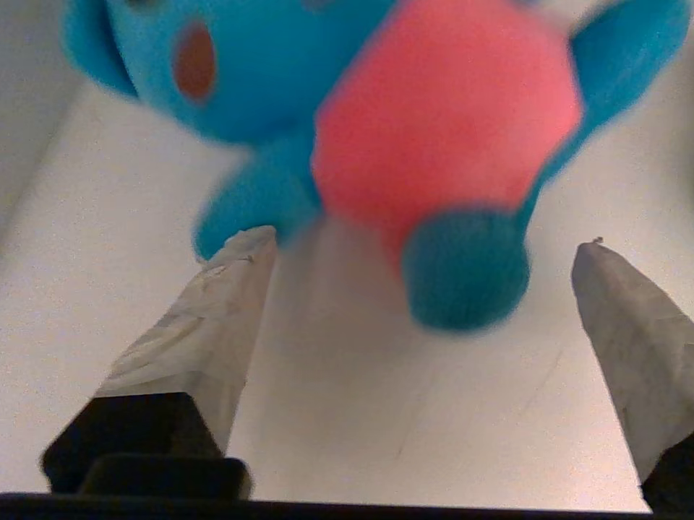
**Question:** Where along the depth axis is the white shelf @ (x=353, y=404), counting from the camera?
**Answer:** 0.164 metres.

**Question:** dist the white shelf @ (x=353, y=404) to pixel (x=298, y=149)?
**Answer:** 0.089 metres.

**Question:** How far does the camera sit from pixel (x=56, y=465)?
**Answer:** 0.068 metres.

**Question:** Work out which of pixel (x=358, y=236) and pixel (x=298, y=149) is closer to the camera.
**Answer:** Pixel (x=298, y=149).

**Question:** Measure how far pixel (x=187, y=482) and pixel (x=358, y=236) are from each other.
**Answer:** 0.126 metres.

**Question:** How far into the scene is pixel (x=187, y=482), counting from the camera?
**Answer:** 0.063 metres.

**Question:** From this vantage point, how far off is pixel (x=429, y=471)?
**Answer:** 0.160 metres.

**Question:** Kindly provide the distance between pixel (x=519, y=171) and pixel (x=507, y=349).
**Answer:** 0.069 metres.

